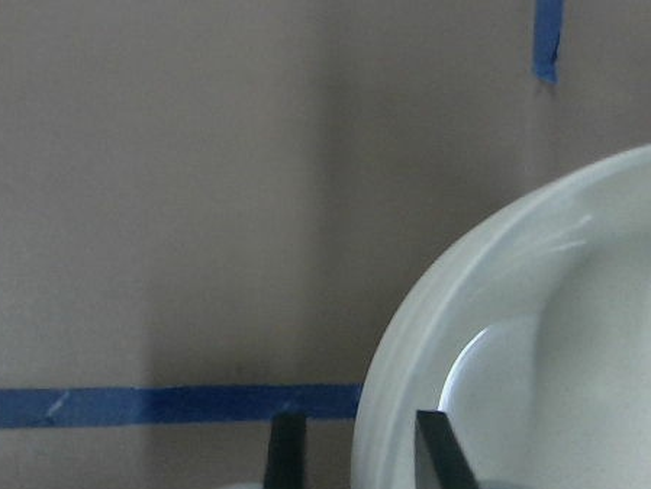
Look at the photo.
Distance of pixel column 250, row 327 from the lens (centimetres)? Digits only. 20.5
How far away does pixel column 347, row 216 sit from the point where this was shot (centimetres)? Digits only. 21.1
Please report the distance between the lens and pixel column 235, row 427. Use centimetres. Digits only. 20.5
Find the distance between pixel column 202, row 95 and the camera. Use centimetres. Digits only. 19.8
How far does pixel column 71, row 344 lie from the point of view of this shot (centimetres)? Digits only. 19.3
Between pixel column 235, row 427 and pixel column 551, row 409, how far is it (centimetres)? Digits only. 9.5
